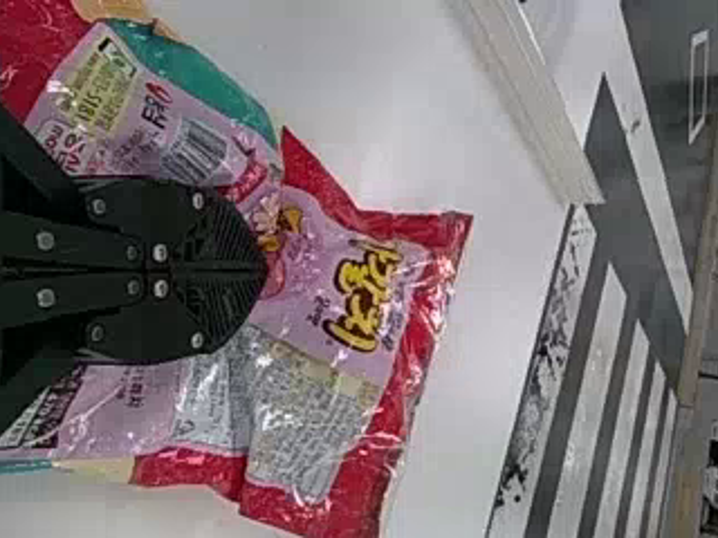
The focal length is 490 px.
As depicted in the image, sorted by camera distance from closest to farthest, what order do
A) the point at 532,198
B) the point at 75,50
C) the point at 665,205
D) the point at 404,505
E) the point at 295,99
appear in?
the point at 75,50 < the point at 295,99 < the point at 404,505 < the point at 532,198 < the point at 665,205

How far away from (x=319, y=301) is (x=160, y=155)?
9.5cm

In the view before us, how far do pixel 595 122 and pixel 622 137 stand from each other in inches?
22.60

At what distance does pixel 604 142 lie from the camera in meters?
2.84

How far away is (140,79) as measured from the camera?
20.8 cm

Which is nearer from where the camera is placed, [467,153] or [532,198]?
[467,153]

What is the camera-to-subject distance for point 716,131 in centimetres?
621.1

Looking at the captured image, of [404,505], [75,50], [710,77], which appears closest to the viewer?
[75,50]

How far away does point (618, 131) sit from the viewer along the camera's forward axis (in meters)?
3.03

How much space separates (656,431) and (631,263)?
82.51 inches

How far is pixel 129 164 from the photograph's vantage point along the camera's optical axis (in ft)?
0.69

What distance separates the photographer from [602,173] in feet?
9.26

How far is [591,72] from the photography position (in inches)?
22.41

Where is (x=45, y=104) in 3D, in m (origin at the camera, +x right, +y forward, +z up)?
(-0.114, 0.190, 0.061)

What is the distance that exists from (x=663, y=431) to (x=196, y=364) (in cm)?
571.6

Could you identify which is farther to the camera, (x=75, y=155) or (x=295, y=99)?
(x=295, y=99)

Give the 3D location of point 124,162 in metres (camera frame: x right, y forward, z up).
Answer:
(-0.095, 0.209, 0.044)

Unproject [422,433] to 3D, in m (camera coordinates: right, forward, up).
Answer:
(0.047, 0.354, -0.121)

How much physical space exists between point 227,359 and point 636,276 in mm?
3978

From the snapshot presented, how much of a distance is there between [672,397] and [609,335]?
266.7cm

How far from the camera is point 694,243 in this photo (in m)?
5.41

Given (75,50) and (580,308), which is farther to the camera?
(580,308)

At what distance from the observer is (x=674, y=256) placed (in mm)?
4586
